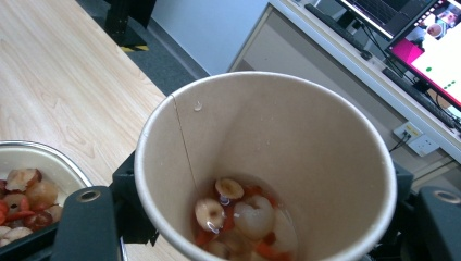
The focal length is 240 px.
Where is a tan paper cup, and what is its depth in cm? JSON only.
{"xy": [260, 125], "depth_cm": 11.6}
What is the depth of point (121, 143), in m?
0.359
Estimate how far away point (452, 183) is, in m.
1.123
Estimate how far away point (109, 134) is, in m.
0.358
